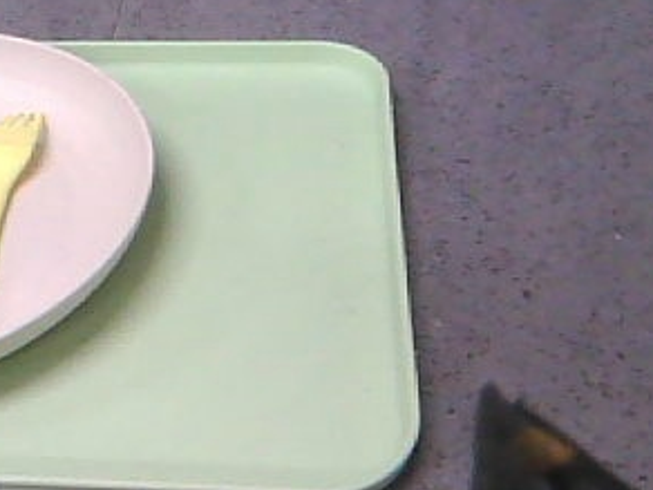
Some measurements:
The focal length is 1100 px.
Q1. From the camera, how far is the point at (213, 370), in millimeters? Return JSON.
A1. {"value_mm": 392}

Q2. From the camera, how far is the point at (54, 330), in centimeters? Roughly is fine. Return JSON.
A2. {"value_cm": 40}

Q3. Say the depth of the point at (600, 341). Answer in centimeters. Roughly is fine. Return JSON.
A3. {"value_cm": 41}

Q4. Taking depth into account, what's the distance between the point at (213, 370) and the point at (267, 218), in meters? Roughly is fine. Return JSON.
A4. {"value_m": 0.09}

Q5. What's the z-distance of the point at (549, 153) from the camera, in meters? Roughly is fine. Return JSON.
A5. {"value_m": 0.50}

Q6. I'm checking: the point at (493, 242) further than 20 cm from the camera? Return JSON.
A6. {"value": true}

